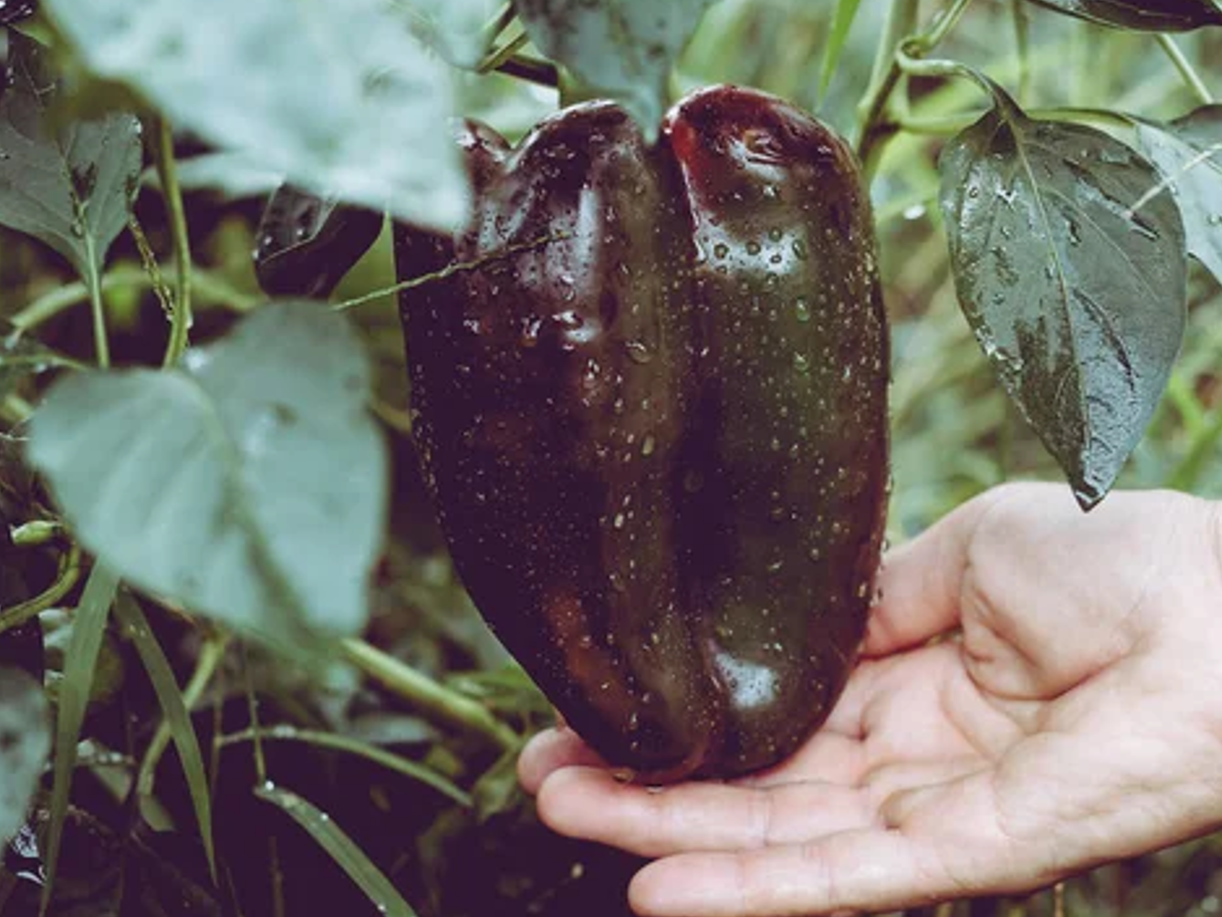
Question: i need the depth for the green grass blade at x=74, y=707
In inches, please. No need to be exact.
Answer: The camera is 17 in from the green grass blade at x=74, y=707.

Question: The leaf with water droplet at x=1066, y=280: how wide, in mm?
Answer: roughly 46 mm

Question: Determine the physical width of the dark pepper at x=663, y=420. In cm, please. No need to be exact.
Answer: It measures about 10 cm.

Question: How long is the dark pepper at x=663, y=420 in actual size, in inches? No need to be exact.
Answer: About 6 in, I think.

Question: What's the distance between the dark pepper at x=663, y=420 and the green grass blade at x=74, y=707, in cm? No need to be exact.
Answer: ~14 cm

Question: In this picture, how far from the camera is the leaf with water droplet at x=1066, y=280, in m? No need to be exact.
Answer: It's roughly 0.47 m from the lens.

